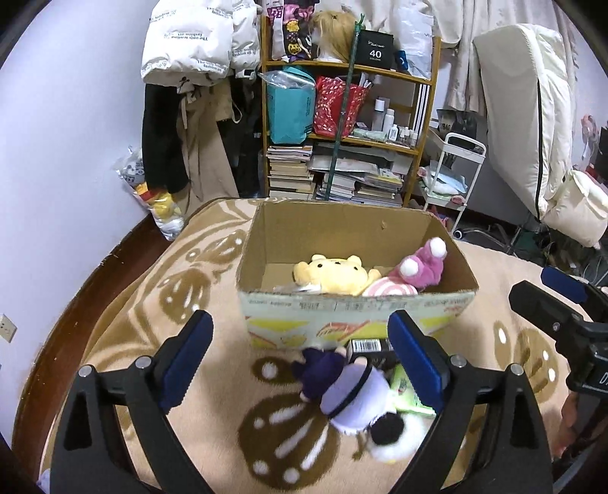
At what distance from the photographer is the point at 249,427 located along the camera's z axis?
0.614ft

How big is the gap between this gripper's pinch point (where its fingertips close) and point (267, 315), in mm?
81

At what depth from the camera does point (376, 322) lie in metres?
0.211

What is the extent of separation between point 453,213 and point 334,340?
137.7 cm

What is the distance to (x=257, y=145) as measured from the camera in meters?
1.005

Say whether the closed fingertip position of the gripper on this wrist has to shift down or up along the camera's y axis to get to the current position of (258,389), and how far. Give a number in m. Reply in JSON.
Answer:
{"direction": "down", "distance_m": 0.119}

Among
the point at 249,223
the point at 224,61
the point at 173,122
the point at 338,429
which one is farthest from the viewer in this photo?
the point at 173,122

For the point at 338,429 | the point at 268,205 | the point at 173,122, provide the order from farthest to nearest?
the point at 173,122, the point at 268,205, the point at 338,429

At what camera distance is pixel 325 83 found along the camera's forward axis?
746 millimetres

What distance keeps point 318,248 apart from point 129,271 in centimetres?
105.5

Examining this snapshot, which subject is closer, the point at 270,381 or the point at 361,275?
the point at 270,381

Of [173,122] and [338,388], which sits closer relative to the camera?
[338,388]

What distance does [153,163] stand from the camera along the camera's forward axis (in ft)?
2.467

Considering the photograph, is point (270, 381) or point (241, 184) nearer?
point (270, 381)

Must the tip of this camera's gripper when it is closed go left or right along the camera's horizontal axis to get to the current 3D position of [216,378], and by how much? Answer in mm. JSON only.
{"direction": "left", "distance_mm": 96}

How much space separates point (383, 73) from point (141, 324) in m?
1.043

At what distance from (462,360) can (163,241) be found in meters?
1.285

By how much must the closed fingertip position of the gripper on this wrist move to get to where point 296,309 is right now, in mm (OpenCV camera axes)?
(-4, 17, 63)

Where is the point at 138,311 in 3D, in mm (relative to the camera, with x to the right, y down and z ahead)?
(-239, 93, 277)

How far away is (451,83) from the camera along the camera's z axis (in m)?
0.759

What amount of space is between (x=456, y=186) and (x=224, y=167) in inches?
39.34

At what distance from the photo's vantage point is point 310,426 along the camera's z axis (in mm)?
193

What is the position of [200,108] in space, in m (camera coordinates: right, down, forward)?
(-0.396, -0.551, 0.740)

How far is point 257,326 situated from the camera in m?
0.215

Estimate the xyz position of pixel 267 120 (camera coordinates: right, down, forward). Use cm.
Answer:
(-13.9, -53.1, 86.4)

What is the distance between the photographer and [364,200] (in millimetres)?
1074
